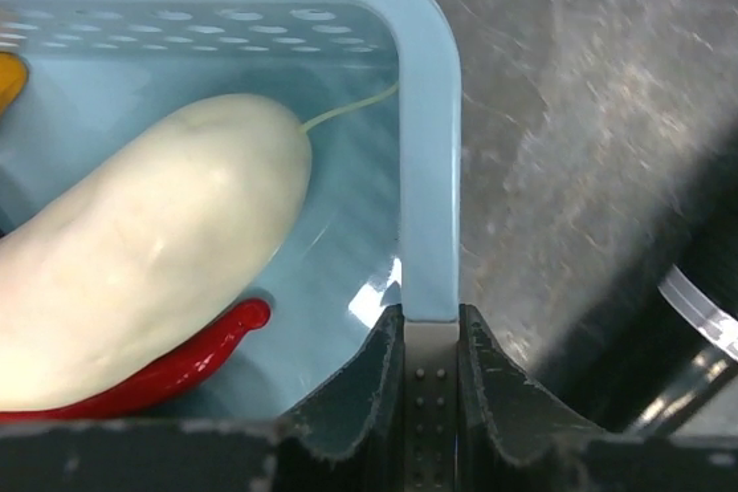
gap between jaw tips and the red chili, in millimetres?
Answer:
approx. 87 millimetres
Check the distance from my fingertips to the light-blue basket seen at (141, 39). Give it in millimetres.
Answer:
approx. 106 millimetres
